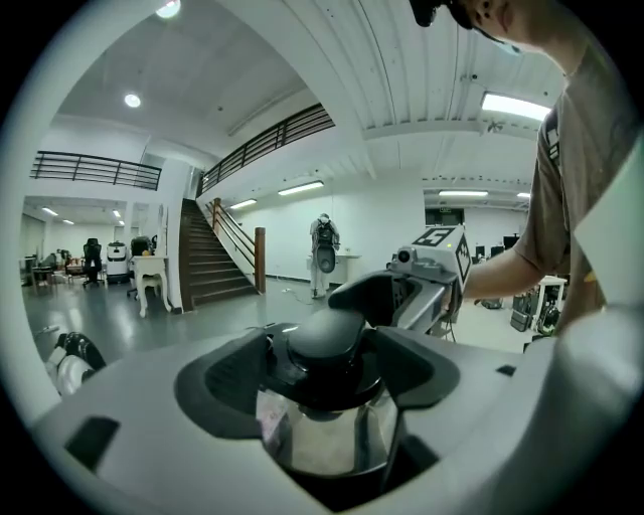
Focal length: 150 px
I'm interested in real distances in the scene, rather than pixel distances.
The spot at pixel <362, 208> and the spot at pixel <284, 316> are two hundred sixty-two centimetres apart.
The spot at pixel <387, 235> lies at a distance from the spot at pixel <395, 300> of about three hundred six centimetres.
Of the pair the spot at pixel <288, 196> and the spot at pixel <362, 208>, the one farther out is the spot at pixel <288, 196>.
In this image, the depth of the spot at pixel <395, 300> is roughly twenty centimetres.
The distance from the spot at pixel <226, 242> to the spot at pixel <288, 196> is two hundred thirteen centimetres.
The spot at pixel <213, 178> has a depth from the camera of four hundred four centimetres.
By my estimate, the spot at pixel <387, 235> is two hundred ninety-five centimetres from the camera.
